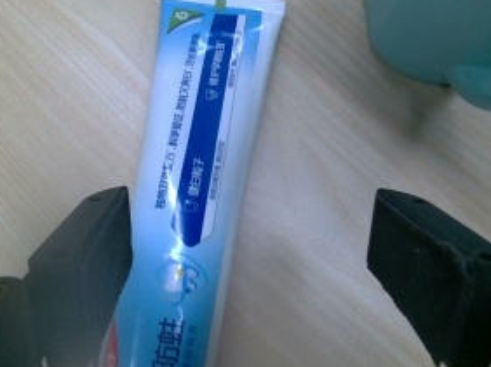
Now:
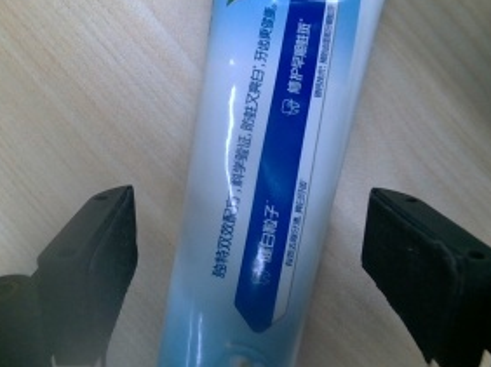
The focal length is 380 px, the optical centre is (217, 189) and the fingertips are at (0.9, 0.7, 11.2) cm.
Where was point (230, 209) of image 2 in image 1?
[168, 161]
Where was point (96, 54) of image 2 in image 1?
[75, 75]
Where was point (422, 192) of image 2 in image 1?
[324, 162]
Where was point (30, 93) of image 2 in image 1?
[25, 104]
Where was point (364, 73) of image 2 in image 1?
[267, 74]
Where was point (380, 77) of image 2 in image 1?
[284, 81]
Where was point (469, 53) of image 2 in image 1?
[347, 64]
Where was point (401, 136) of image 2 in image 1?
[304, 122]
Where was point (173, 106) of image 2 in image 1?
[131, 108]
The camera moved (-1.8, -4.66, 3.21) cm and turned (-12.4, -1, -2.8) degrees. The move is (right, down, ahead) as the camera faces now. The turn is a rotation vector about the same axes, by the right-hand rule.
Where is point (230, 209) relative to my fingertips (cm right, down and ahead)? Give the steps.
Same point in image 1: (168, 161)
Lens distortion: small
Without the rotation = (168, 161) rotated by (12.4, 1, 2.8) degrees = (176, 73)
Disparity in y = 73 - 209 = -136 px
Pixels from centre = 73 - 189 = -116 px
Depth = (focal length · move down - pixels from centre · move ahead) / disparity = (380 · (-4.66) - (-116) · 3.21) / (-136) = (-1770.8 - (-372.36)) / (-136) = -1398.44 / (-136) = 10.3 cm
Right of the camera = (x - centre x) · depth / focal length = (230 - 217) · 10.3 / 380 = 0.4 cm
Down from the camera = (y - centre y) · depth / focal length = (209 - 189) · 10.3 / 380 = 0.5 cm
Offset = (right, down, depth) - fingertips = (0.4, 0.5, 10.3) - (0.9, 0.7, 11.2) = (-0.5, -0.2, -0.9) cm
Between the fingers? yes
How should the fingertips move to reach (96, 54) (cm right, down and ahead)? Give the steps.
Same point in image 1: (75, 75)
Lens distortion: small
Without the rotation = (75, 75) rotated by (12.4, 1, 2.8) degrees = (77, -29)
Disparity in y = -29 - 54 = -83 px
Pixels from centre = -29 - 189 = -218 px
Depth = (focal length · move down - pixels from centre · move ahead) / disparity = (380 · (-4.66) - (-218) · 3.21) / (-83) = (-1770.8 - (-699.78)) / (-83) = -1071.02 / (-83) = 12.9 cm
Right of the camera = (x - centre x) · depth / focal length = (96 - 217) · 12.9 / 380 = -4.1 cm
Down from the camera = (y - centre y) · depth / focal length = (54 - 189) · 12.9 / 380 = -4.6 cm
Offset = (right, down, depth) - fingertips = (-4.1, -4.6, 12.9) - (0.9, 0.7, 11.2) = (-5.0, -5.3, 1.7) cm
Between the fingers? no
